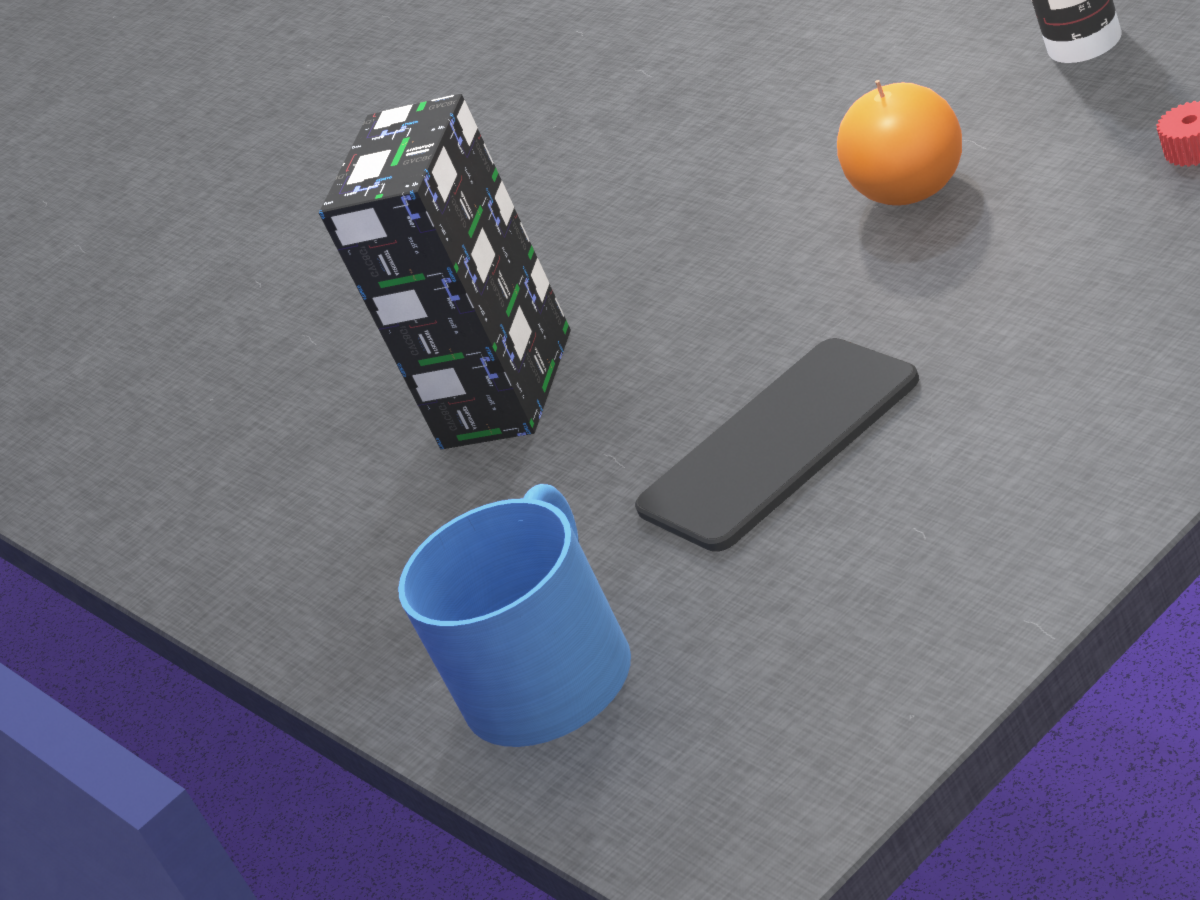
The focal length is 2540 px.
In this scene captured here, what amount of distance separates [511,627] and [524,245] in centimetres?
33.7

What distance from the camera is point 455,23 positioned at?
1875 mm

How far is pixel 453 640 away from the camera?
1.171 m

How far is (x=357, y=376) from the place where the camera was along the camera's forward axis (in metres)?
1.531

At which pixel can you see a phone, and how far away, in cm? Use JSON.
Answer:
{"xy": [776, 443], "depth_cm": 130.7}

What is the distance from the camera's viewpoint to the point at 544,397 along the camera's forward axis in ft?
4.693

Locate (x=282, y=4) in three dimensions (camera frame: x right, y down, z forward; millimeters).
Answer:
(-253, -354, 2024)

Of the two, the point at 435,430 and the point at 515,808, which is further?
the point at 435,430

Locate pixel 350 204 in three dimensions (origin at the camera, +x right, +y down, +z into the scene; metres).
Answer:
(-0.131, -0.129, 1.335)

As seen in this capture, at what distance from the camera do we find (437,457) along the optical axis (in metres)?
1.429

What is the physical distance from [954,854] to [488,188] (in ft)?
2.573

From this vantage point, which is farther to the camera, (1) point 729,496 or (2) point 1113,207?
(2) point 1113,207

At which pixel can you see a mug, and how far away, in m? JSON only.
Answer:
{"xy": [528, 643], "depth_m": 1.170}

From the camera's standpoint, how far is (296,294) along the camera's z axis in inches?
64.54

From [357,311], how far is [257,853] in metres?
0.811

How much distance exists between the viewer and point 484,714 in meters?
1.201

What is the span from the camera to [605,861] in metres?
1.125

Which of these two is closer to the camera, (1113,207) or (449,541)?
(449,541)

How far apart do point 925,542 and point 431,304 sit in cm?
31.3
